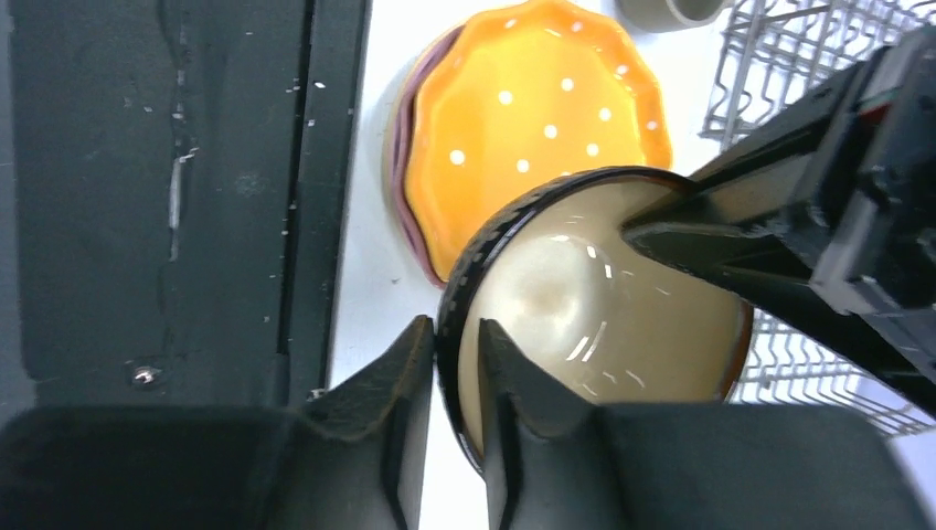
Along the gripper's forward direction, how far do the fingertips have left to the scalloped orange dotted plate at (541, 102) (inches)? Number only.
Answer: 7.3
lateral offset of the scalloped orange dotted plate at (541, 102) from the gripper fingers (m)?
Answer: right: 0.051
